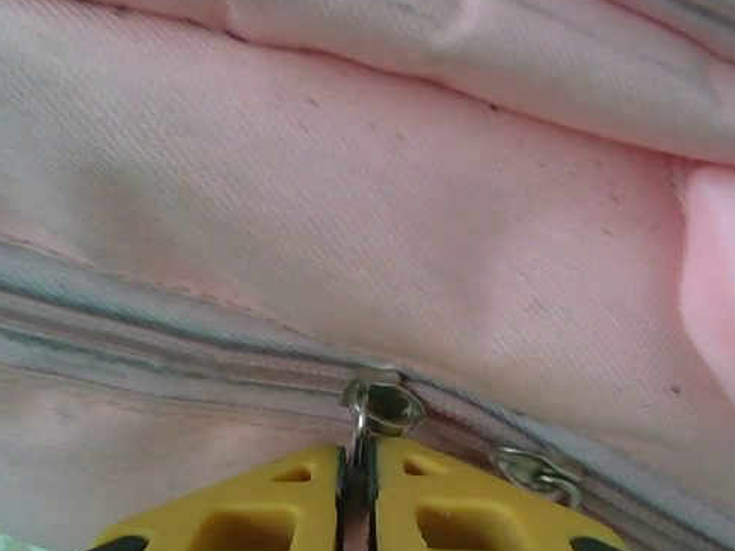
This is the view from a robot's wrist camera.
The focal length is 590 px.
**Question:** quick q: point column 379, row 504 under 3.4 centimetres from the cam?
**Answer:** nope

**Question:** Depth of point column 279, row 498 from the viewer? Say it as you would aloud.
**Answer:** seven centimetres

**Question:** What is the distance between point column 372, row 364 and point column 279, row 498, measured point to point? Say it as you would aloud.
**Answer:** two centimetres

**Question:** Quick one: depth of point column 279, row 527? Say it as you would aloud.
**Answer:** seven centimetres

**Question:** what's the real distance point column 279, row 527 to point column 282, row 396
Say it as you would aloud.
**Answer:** two centimetres

